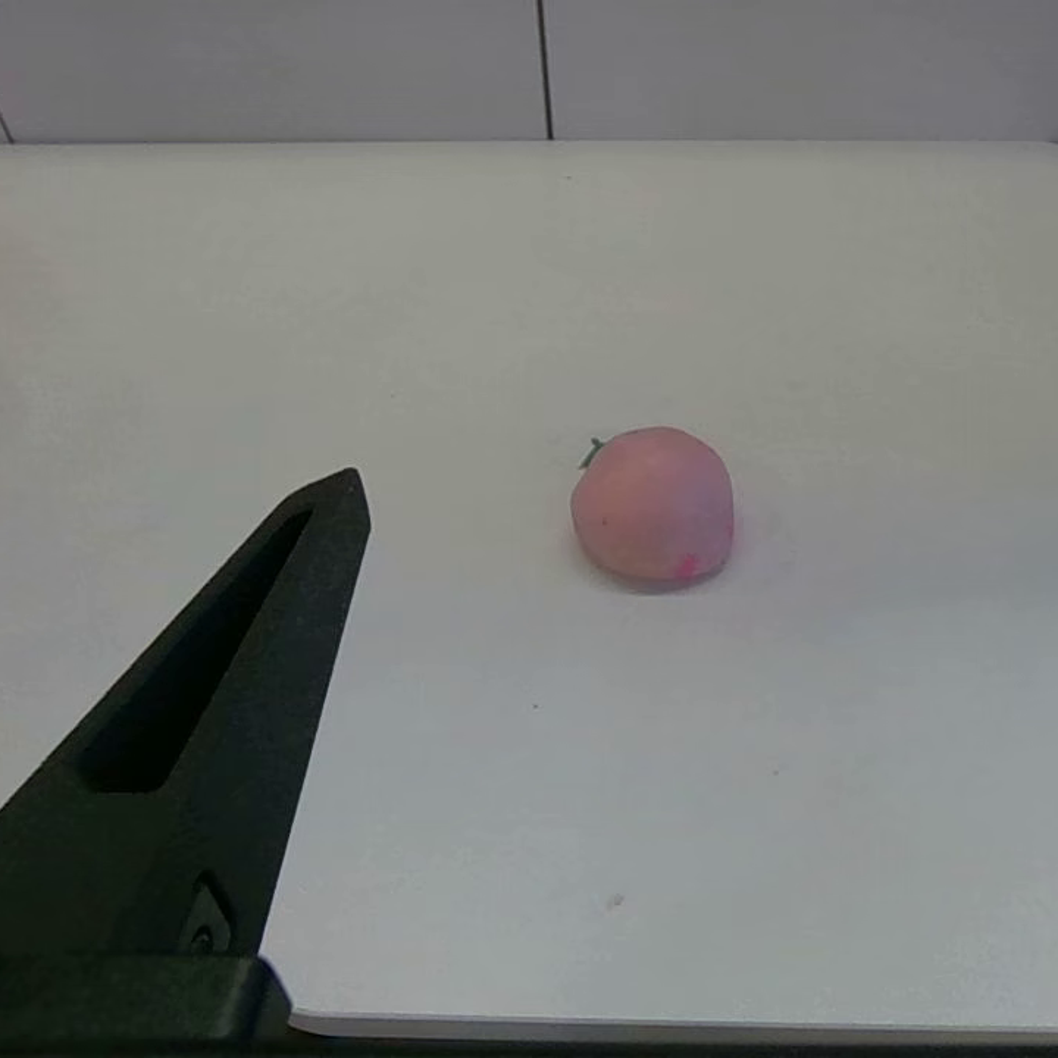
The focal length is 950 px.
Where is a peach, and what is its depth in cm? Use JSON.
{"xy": [654, 504], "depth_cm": 32.7}
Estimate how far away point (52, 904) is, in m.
0.066
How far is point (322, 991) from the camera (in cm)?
24.6
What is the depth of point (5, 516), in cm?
38.1
